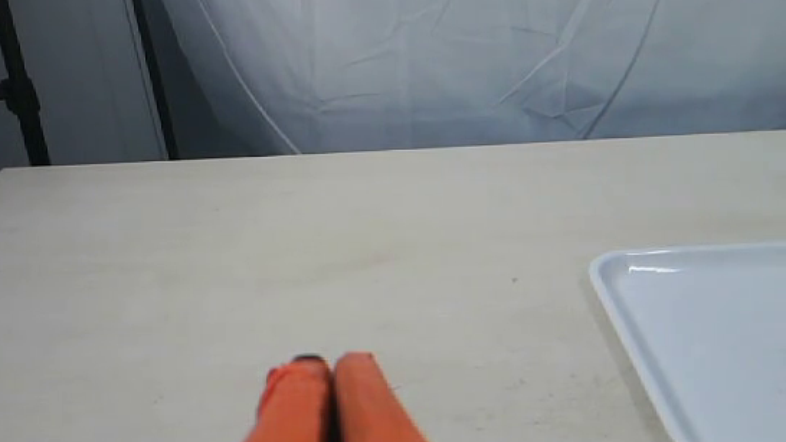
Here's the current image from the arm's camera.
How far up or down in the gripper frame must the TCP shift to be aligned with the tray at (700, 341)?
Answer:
14.6 centimetres down
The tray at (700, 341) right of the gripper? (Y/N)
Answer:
Y
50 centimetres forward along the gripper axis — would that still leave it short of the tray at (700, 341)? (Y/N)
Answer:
N
